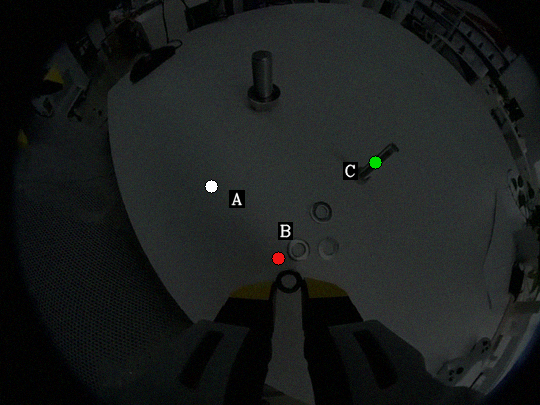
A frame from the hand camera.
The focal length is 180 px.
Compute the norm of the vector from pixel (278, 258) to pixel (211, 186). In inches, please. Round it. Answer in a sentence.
I'd say 4 in.
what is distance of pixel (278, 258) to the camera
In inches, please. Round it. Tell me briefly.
6 in or so.
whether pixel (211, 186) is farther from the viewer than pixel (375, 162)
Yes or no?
yes
